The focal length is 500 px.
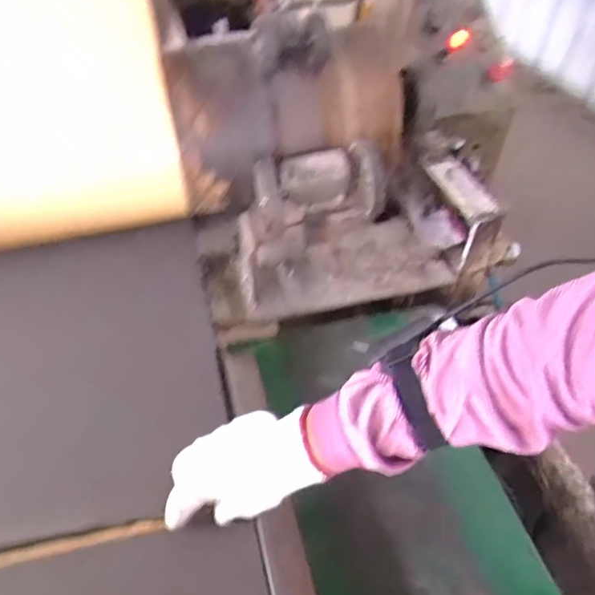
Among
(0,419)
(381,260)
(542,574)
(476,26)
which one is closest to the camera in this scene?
(542,574)

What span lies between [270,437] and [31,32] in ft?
1.545

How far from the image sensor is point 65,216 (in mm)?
648

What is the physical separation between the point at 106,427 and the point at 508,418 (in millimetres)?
519

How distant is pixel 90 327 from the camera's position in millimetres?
659

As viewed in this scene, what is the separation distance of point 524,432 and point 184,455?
0.300m

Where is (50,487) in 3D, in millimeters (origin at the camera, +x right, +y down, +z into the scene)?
(-323, 249, 636)

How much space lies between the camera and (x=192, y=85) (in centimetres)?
63.0

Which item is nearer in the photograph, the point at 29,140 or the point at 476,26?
the point at 29,140

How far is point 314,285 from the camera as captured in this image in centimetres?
71.1

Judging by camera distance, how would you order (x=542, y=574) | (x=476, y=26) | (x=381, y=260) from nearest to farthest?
1. (x=542, y=574)
2. (x=381, y=260)
3. (x=476, y=26)

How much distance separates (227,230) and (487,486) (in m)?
0.512

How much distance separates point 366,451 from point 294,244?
40.6cm

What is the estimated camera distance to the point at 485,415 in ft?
1.203

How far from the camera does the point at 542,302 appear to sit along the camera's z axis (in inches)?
13.51

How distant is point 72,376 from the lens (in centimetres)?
66.1

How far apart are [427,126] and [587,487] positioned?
67.4cm

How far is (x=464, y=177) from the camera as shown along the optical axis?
2.438ft

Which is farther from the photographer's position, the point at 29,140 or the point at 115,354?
the point at 115,354

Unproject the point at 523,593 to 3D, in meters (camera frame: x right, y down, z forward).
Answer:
(0.200, 0.264, 0.462)

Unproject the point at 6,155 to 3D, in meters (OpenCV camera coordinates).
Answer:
(-0.354, -0.173, 0.582)

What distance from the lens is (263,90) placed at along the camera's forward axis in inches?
24.88
